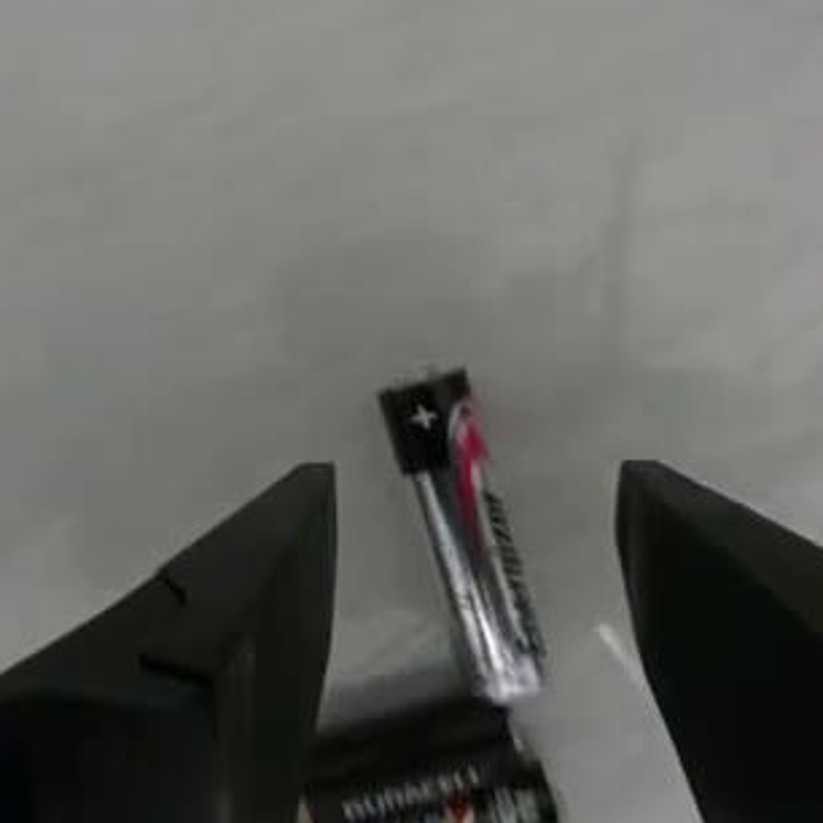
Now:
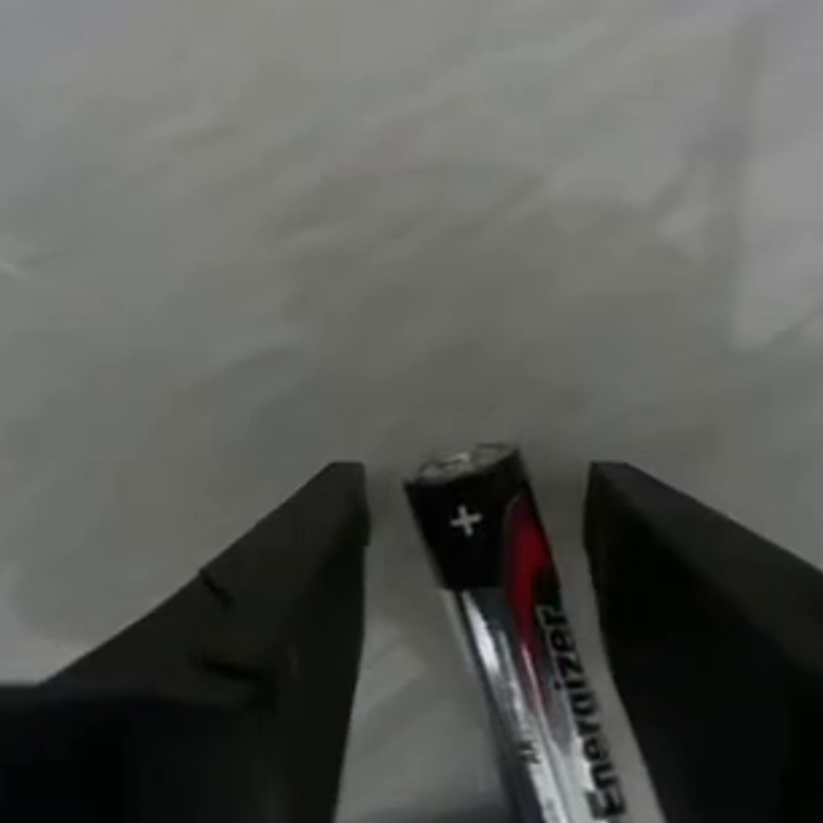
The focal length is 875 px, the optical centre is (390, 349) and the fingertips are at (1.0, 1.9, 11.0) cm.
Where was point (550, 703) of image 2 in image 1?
[486, 564]
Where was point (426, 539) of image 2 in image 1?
[394, 441]
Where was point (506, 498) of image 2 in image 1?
[453, 402]
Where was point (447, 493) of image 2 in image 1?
[408, 396]
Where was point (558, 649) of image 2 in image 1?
[493, 521]
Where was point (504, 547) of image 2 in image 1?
[450, 440]
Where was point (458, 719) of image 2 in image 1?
[414, 616]
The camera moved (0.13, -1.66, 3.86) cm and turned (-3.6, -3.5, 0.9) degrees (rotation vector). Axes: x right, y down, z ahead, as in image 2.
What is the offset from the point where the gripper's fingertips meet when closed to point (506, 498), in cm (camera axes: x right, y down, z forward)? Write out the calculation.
In image 1: (453, 402)
Lens distortion: small
Corrected for the turn = (453, 402) rotated by (3.6, 3.5, -0.9) degrees = (507, 346)
Disparity in y = 346 - 498 = -152 px
Pixels from centre = 346 - 349 = -3 px
Depth = (focal length * move down - pixels from centre * move ahead) / disparity = (875 * (-1.66) - (-3) * 3.86) / (-152) = (-1452.5 - (-11.58)) / (-152) = -1440.92 / (-152) = 9.5 cm
Right of the camera = (x - centre x) * depth / focal length = (506 - 390) * 9.5 / 875 = 1.3 cm
Down from the camera = (y - centre y) * depth / focal length = (498 - 349) * 9.5 / 875 = 1.6 cm
Offset = (right, down, depth) - fingertips = (1.3, 1.6, 9.5) - (1.0, 1.9, 11.0) = (0.3, -0.3, -1.5) cm
Between the fingers? yes
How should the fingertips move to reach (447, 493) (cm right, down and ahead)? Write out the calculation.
In image 1: (408, 396)
Lens distortion: small
Corrected for the turn = (408, 396) rotated by (3.6, 3.5, -0.9) degrees = (462, 340)
Disparity in y = 340 - 493 = -153 px
Pixels from centre = 340 - 349 = -9 px
Depth = (focal length * move down - pixels from centre * move ahead) / disparity = (875 * (-1.66) - (-9) * 3.86) / (-153) = (-1452.5 - (-34.74)) / (-153) = -1417.76 / (-153) = 9.3 cm
Right of the camera = (x - centre x) * depth / focal length = (447 - 390) * 9.3 / 875 = 0.6 cm
Down from the camera = (y - centre y) * depth / focal length = (493 - 349) * 9.3 / 875 = 1.5 cm
Offset = (right, down, depth) - fingertips = (0.6, 1.5, 9.3) - (1.0, 1.9, 11.0) = (-0.4, -0.4, -1.7) cm
Between the fingers? yes
